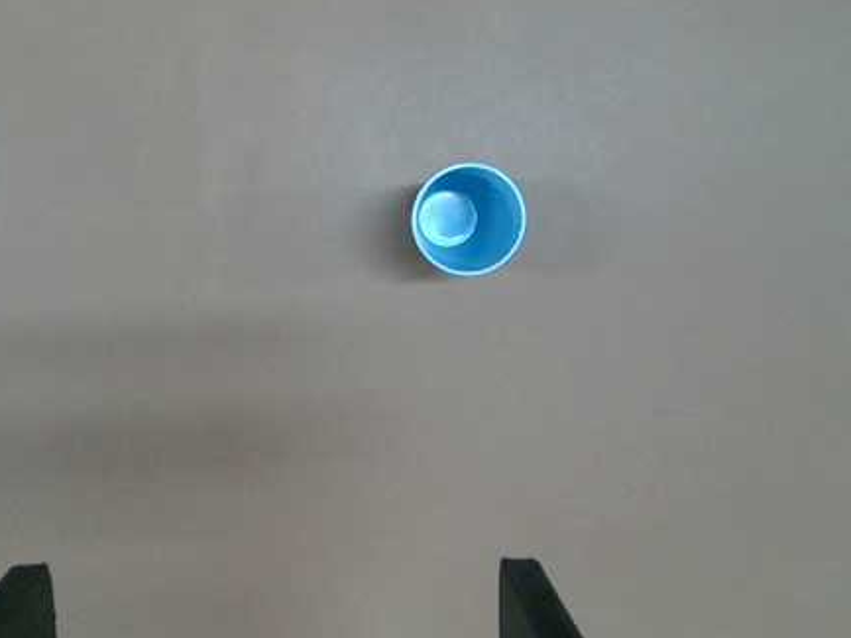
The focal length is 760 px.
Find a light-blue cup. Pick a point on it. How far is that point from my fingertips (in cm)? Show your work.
Where the fingertips would meet: pixel (277, 574), depth ≈ 16.4 cm
Light-blue cup: pixel (468, 216), depth ≈ 63.5 cm
Ahead = object depth - fingertip depth = 63.5 - 16.4 = 47.1 cm
Right of the fingertips ≈ 12.9 cm
Down from the fingertips ≈ -12.7 cm
Distance = √(ahead² + right² + down²) = √(47.1² + 12.9² + (-12.7)²) = 50.5 cm
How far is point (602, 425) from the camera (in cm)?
65.6
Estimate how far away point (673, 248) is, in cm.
63.9
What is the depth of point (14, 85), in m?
0.634
